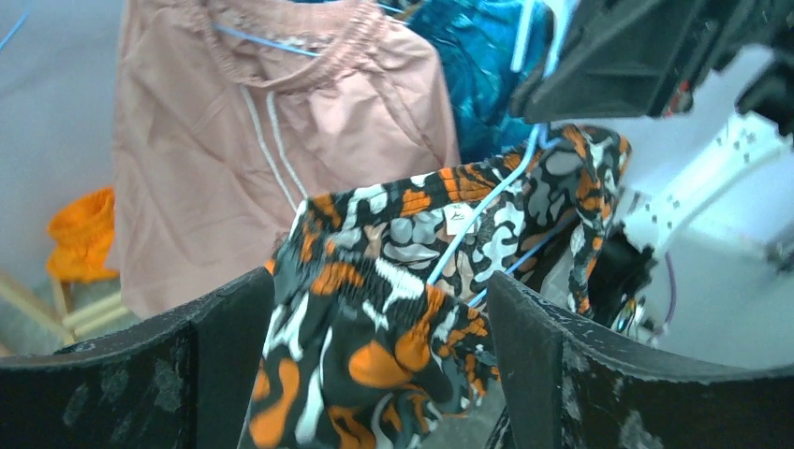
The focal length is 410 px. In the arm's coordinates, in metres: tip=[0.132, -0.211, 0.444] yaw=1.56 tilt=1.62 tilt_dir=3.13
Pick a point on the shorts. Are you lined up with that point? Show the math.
Shorts: at (375, 327)
Going straight down, the gripper lands at: (380, 357)
Offset right in the image ~ -0.002 m
Offset up in the image ~ 0.013 m
Image right, in the arm's axes = (cos(yaw), sin(yaw)) = (cos(1.56), sin(1.56)) = (0.011, 1.000)
Image up, in the arm's axes = (-sin(yaw), cos(yaw)) = (-1.000, 0.011)
Move = offset right * image right + offset up * image up = -0.002 * (0.011, 1.000) + 0.013 * (-1.000, 0.011) = (-0.013, -0.002) m
Target = tip + move = (0.132, -0.211) + (-0.013, -0.002) = (0.119, -0.213) m
Distance to move = sqrt((-0.013)**2 + (-0.002)**2) = 0.013 m
Lined up (within 0.02 m)? 0.013 < 0.02, so yes
